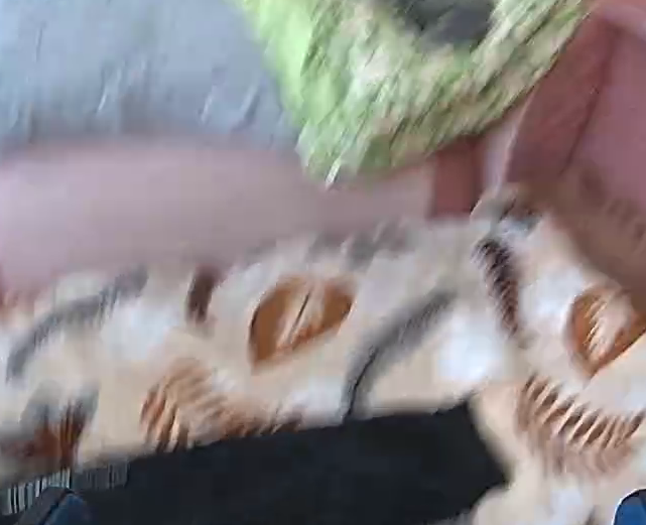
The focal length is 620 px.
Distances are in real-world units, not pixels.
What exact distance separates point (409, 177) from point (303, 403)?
402mm

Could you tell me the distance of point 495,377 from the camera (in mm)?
656

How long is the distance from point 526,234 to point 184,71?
0.533 m

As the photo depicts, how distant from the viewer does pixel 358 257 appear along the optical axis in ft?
2.787

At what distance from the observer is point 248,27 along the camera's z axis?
29.58 inches

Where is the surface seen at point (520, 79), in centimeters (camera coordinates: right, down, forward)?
(28.2, -26.9, 84.1)

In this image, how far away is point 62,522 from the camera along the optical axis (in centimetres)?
9.8

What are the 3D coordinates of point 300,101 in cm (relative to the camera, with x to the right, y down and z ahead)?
(-2.8, -19.7, 74.1)

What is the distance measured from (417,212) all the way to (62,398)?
1.875 ft

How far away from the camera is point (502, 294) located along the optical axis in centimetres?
79.2

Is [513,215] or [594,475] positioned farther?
[513,215]

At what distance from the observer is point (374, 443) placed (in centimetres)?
58.6

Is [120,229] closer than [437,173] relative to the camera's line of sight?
Yes

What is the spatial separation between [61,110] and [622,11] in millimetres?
769

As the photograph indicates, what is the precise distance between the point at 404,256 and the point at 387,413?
289 millimetres

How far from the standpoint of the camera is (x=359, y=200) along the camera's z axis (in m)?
0.887

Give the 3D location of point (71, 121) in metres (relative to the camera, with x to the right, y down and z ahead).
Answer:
(-0.313, -0.178, 0.715)

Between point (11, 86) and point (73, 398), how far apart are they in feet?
1.255

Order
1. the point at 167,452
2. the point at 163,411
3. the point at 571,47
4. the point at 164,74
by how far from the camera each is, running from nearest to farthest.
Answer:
1. the point at 167,452
2. the point at 163,411
3. the point at 164,74
4. the point at 571,47

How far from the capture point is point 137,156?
0.777 meters

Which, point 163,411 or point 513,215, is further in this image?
point 513,215

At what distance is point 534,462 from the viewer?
0.575 m

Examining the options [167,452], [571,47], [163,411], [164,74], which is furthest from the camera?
[571,47]
